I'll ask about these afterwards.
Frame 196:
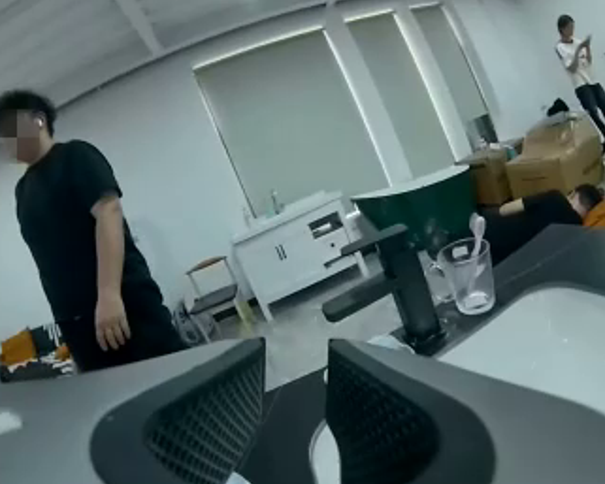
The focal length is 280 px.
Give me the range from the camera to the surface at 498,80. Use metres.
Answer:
The scene depth at the surface at 498,80 is 2.86 m.
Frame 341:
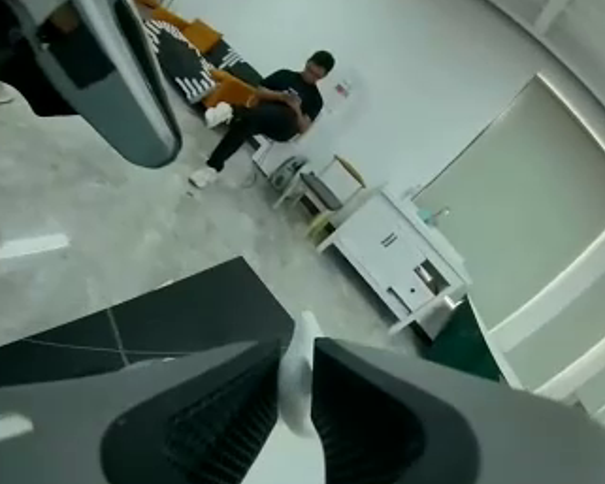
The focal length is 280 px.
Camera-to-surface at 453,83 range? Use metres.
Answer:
The distance from the camera to the surface at 453,83 is 2.13 m.
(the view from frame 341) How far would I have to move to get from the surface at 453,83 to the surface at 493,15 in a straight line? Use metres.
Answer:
The Euclidean distance from the surface at 453,83 to the surface at 493,15 measures 0.79 m.
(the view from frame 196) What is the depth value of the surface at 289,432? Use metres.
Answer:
The picture puts the surface at 289,432 at a depth of 0.35 m.
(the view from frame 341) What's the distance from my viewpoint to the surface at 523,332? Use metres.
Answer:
The surface at 523,332 has a depth from the camera of 2.25 m.
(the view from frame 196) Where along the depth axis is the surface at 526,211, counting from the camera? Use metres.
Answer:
The z-distance from the camera to the surface at 526,211 is 1.18 m.
